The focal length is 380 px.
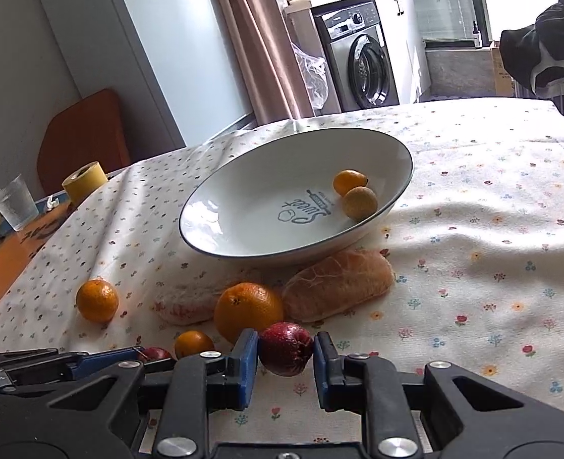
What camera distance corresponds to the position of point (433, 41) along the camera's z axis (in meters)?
2.445

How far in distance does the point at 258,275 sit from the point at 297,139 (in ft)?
0.602

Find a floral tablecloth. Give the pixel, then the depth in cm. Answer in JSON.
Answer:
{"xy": [504, 268], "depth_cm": 21.2}

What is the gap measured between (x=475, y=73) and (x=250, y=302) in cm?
272.5

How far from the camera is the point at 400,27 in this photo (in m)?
2.076

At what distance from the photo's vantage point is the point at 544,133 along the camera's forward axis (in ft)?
1.080

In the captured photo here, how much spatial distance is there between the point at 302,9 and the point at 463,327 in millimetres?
1603

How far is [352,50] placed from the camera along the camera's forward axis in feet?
5.549

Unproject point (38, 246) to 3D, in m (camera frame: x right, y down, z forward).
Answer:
(-0.407, 0.023, 0.534)

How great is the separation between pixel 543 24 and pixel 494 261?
1.068 metres

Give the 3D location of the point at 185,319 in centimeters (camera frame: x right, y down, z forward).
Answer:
(-6.9, 6.4, 25.8)

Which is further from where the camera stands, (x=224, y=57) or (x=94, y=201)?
(x=224, y=57)

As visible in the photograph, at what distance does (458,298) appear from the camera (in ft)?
0.689

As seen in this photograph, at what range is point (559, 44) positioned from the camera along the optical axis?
75.7 cm

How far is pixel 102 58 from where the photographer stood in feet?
3.484

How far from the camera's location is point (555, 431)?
4.8cm

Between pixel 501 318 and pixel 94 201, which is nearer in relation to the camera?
pixel 501 318

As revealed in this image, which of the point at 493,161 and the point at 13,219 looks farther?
the point at 13,219
